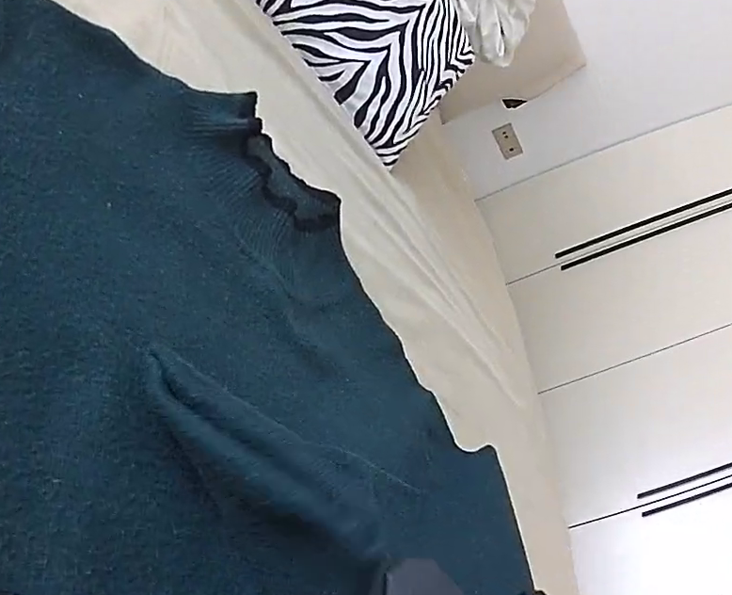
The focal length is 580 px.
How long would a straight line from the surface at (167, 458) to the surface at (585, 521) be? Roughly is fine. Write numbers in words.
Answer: One hundred eighty-one centimetres.
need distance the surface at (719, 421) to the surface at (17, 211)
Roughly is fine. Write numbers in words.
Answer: One hundred ninety-six centimetres.
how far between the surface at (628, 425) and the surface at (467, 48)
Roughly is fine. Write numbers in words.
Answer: One hundred forty-one centimetres.
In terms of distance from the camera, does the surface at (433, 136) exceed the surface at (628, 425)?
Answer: No.
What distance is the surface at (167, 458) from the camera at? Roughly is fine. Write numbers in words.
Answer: Seventeen centimetres.
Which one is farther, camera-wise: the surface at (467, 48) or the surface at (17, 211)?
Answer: The surface at (467, 48).
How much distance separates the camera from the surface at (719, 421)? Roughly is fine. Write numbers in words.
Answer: One hundred sixty-one centimetres.
